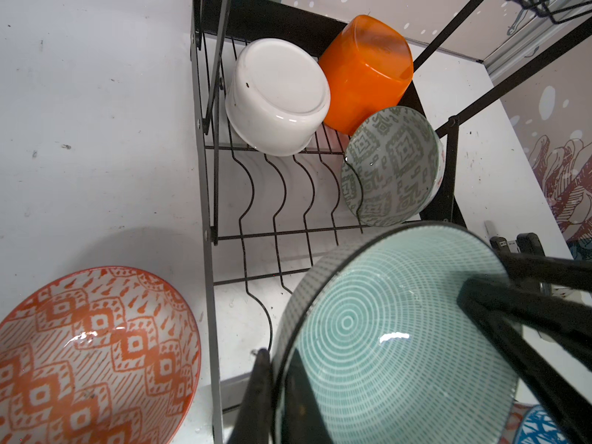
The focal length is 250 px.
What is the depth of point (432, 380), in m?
0.126
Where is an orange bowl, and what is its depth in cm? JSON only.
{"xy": [365, 62], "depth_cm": 25.9}
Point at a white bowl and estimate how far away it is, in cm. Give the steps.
Pixel: (279, 90)
Endpoints: (247, 142), (304, 51)
Size in the image = √((304 - 247)² + (142 - 51)²) = 107 px
Real size ≈ 11.0 cm
Depth = focal length × real size / size in the image = 250 × 11.0 / 107 = 25.7 cm
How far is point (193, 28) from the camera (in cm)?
23.8
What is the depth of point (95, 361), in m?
0.186
